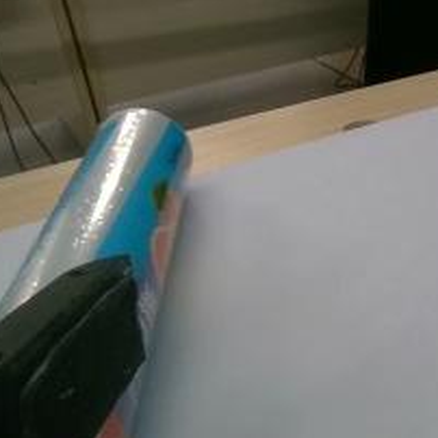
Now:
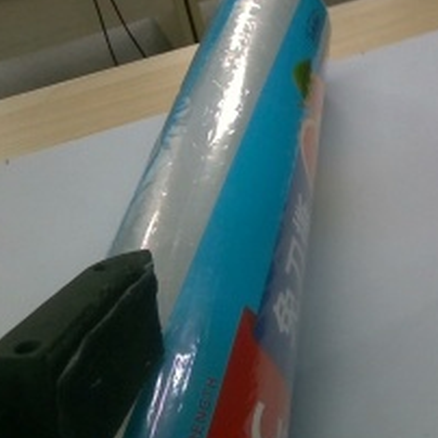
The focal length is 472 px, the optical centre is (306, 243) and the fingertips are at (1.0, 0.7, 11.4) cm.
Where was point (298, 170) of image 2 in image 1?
[148, 266]
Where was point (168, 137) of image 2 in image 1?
[43, 241]
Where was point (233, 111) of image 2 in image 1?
[97, 222]
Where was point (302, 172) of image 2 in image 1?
[151, 267]
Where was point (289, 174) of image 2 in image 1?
[140, 269]
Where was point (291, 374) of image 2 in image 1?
[128, 430]
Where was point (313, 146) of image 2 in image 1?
[165, 246]
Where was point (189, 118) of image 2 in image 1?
[62, 226]
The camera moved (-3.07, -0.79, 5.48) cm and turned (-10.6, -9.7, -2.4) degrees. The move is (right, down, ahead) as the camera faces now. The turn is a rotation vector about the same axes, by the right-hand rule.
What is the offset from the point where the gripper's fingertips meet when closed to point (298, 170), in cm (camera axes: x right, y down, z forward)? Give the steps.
In image 1: (148, 266)
Lens distortion: small
Without the rotation = (148, 266) rotated by (10.6, 9.7, 2.4) degrees = (233, 174)
Disparity in x = 233 - 298 = -65 px
Pixels from centre = 233 - 306 = -73 px
Depth = (focal length * move right - pixels from centre * move ahead) / disparity = (472 * (-3.07) - (-73) * 5.48) / (-65) = (-1449.04 - (-400.04)) / (-65) = -1049 / (-65) = 16.1 cm
Right of the camera = (x - centre x) * depth / focal length = (298 - 306) * 16.1 / 472 = -0.3 cm
Down from the camera = (y - centre y) * depth / focal length = (170 - 243) * 16.1 / 472 = -2.5 cm
From the fingertips = (right, down, depth) - fingertips = (-0.3, -2.5, 16.1) - (1.0, 0.7, 11.4) = (-1.3, -3.2, 4.7) cm
Would the fingertips close on that exact spot? no
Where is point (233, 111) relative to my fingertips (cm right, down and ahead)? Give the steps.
In image 1: (97, 222)
Lens distortion: small
Without the rotation = (97, 222) rotated by (10.6, 9.7, 2.4) degrees = (186, 129)
Disparity in x = 186 - 233 = -47 px
Pixels from centre = 186 - 306 = -120 px
Depth = (focal length * move right - pixels from centre * move ahead) / disparity = (472 * (-3.07) - (-120) * 5.48) / (-47) = (-1449.04 - (-657.6)) / (-47) = -791.44 / (-47) = 16.8 cm
Right of the camera = (x - centre x) * depth / focal length = (233 - 306) * 16.8 / 472 = -2.6 cm
Down from the camera = (y - centre y) * depth / focal length = (111 - 243) * 16.8 / 472 = -4.7 cm
From the fingertips = (right, down, depth) - fingertips = (-2.6, -4.7, 16.8) - (1.0, 0.7, 11.4) = (-3.6, -5.4, 5.4) cm
Would the fingertips close on that exact spot? no
